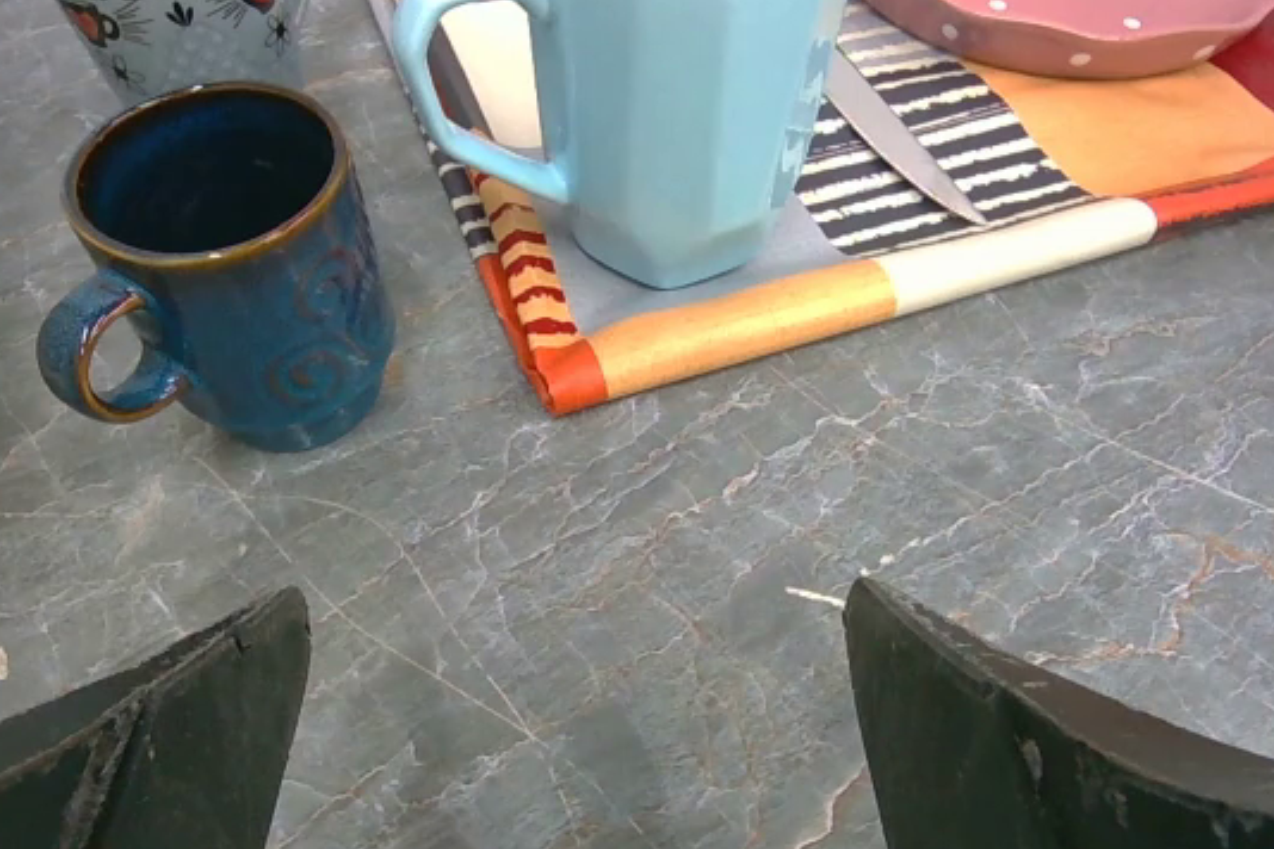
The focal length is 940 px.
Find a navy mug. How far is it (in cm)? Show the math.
Location: (218, 213)
Edge pixels: (201, 418), (260, 85)
Size in the image = √((260 − 201)² + (418 − 85)²) = 338 px
Actual size ≈ 8.4 cm
Distance from the camera = focal length × actual size / size in the image = 940 × 8.4 / 338 = 23.4 cm
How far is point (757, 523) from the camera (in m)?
0.251
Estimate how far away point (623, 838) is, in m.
0.208
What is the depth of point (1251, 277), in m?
0.298
